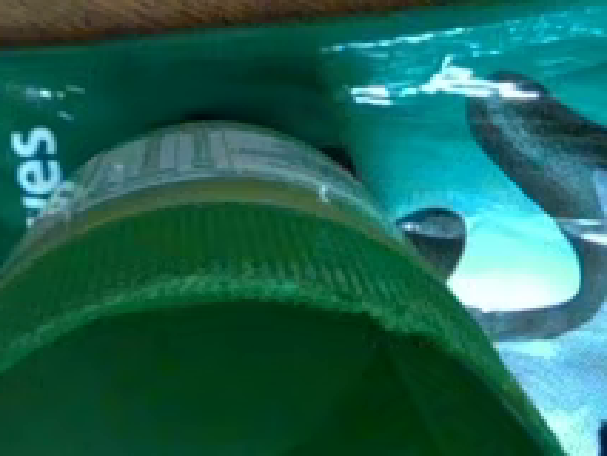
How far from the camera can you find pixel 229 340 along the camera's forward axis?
0.262 feet

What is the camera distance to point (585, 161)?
158mm

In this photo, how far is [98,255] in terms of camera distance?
8.6 centimetres

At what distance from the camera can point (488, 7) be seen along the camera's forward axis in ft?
0.505

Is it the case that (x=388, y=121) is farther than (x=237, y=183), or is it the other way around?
(x=388, y=121)

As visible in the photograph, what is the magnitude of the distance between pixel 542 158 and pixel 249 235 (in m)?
0.083

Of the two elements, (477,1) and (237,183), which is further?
(477,1)

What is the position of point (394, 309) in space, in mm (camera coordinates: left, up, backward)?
(-7, -7, -80)

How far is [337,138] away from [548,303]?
4.5cm

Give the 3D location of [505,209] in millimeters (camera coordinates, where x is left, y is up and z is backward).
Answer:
(-33, 3, -159)

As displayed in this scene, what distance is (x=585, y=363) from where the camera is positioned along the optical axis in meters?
0.168

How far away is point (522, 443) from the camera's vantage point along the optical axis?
0.082m

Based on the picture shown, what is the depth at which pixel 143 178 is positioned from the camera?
4.29 inches

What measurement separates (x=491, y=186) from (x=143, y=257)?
0.088m

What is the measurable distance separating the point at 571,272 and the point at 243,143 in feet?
0.209

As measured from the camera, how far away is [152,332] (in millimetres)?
78

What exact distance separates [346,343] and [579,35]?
0.093m

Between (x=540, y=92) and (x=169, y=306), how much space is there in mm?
97

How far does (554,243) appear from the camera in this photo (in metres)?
0.161

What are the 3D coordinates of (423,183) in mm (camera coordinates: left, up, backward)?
(-19, 8, -157)
